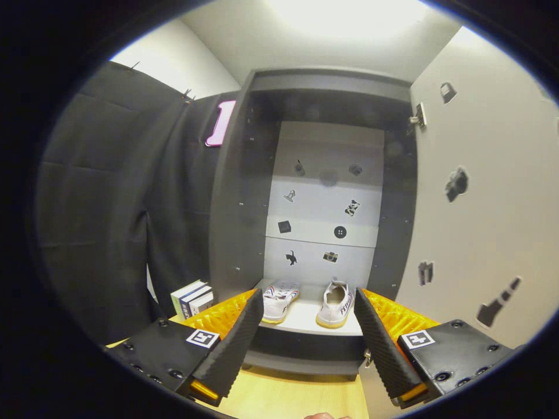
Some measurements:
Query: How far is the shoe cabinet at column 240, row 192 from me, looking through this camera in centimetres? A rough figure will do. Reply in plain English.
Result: I'd estimate 39 cm.
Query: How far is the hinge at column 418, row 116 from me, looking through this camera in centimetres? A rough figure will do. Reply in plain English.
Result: I'd estimate 24 cm.
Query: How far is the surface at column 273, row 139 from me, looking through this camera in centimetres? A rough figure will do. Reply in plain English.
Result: I'd estimate 54 cm.
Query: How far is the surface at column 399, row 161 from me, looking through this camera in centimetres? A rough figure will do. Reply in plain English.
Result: I'd estimate 37 cm.
